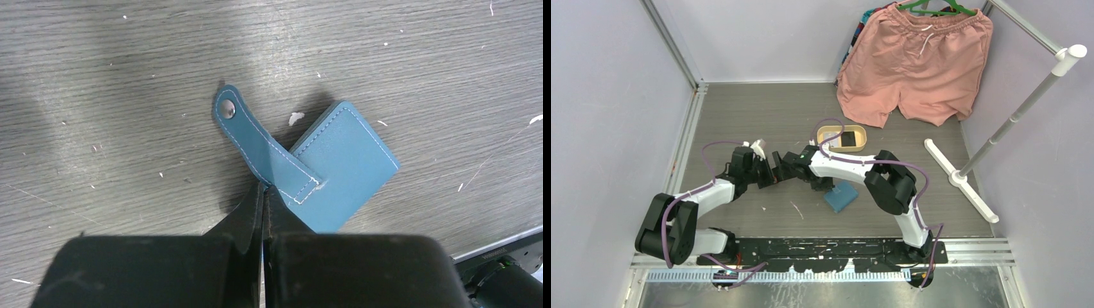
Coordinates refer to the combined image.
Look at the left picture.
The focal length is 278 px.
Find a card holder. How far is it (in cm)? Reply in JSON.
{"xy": [345, 157], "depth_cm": 15.8}
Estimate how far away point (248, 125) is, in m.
0.138
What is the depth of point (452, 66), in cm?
18.4
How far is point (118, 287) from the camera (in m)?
0.031
